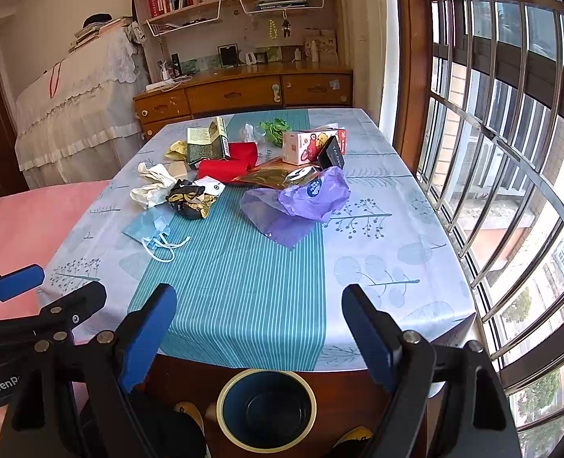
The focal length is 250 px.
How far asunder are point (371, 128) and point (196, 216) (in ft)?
1.592

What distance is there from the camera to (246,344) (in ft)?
0.807

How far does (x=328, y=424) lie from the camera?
0.613 metres

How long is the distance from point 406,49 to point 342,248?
2.766 ft

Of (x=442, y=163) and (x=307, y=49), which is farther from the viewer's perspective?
(x=307, y=49)

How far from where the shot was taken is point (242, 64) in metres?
1.345

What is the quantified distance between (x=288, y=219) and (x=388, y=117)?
0.746 meters

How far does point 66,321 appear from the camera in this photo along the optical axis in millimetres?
87

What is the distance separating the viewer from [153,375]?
0.727m

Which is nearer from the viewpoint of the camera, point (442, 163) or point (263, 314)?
point (263, 314)

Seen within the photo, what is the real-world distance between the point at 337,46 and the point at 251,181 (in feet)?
4.432

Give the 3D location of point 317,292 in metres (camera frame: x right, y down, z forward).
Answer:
(0.039, 0.070, 0.265)

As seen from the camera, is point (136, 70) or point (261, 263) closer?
point (261, 263)

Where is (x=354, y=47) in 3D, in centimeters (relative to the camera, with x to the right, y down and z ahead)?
(31.7, -73.5, 78.9)

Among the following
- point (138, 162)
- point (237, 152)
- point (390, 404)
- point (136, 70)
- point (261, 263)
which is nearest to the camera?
point (390, 404)

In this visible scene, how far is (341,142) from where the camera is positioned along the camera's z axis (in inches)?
17.59

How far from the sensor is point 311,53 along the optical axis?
1208 mm

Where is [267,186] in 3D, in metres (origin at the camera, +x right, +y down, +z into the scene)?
(-0.020, -0.061, 0.356)

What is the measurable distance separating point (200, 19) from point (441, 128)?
1.404m

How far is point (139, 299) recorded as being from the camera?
26.3 cm

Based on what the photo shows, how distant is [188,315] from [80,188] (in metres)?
0.925

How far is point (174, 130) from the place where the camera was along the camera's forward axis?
682 mm

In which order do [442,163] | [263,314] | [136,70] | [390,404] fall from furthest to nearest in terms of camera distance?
[136,70] → [442,163] → [263,314] → [390,404]
